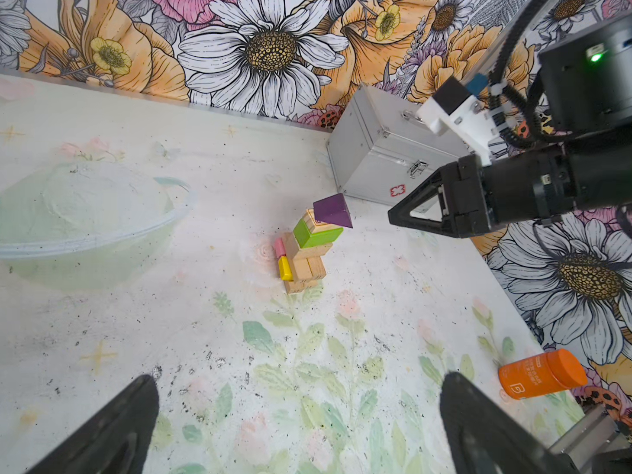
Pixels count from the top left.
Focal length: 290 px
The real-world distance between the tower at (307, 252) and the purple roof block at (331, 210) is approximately 3 inches.
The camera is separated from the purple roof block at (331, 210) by 15 inches.
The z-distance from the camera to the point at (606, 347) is 25 inches.
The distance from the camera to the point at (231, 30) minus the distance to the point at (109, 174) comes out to 4 inches.
